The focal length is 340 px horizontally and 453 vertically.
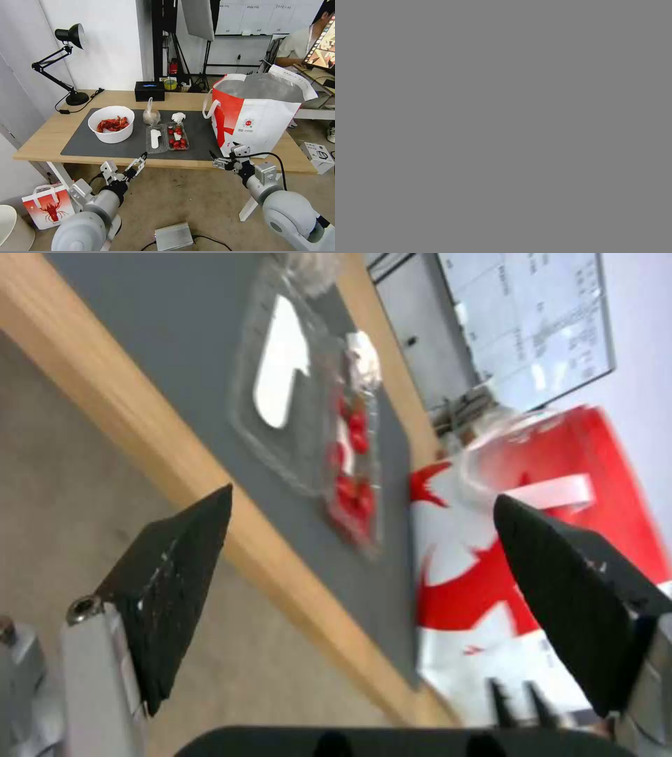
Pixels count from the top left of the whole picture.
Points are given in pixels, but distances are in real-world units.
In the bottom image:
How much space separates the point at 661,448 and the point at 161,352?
4.00 metres

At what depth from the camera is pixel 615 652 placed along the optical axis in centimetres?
7.2

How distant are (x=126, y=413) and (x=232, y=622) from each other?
1.00 metres

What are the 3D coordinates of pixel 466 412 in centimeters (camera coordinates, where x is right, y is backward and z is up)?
(86.8, -222.6, 46.7)

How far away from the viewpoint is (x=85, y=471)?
861 mm

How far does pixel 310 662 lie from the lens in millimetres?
1399

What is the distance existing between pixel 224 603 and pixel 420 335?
8.768 ft

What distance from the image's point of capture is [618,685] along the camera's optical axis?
0.07 metres

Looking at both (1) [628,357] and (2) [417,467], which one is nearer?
(2) [417,467]

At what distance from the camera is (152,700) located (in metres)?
0.08

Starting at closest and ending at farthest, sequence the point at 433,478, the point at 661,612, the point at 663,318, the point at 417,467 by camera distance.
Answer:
the point at 661,612 → the point at 433,478 → the point at 417,467 → the point at 663,318

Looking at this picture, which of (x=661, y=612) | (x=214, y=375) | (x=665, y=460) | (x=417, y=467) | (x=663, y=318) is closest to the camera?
(x=661, y=612)

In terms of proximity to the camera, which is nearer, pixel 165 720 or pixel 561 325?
pixel 165 720

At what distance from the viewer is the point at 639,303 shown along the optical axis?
2.44 metres

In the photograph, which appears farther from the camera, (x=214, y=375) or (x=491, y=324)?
(x=491, y=324)

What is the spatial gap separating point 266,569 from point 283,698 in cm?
109.1

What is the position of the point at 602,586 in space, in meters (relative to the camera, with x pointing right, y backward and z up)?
(0.059, -0.074, -0.013)

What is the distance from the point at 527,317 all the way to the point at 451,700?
9.565 ft

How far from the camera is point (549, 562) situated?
91mm

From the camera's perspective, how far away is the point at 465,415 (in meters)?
2.22

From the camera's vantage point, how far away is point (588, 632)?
0.08 m

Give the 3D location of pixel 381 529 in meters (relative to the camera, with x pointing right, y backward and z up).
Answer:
(0.065, -0.471, -0.023)

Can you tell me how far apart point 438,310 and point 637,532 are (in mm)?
2963
